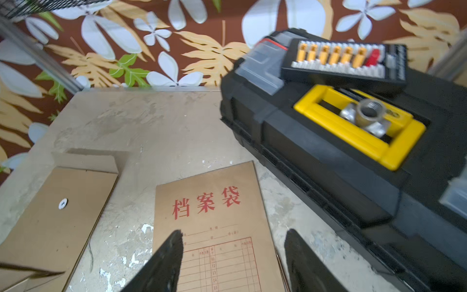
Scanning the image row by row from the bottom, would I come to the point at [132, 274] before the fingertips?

yes

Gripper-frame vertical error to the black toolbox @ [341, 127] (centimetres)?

up by 2.0 centimetres

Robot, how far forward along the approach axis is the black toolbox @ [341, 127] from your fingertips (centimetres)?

12.0 centimetres

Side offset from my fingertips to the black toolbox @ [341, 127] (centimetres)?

right by 12.6 centimetres

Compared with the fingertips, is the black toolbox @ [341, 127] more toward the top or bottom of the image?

top

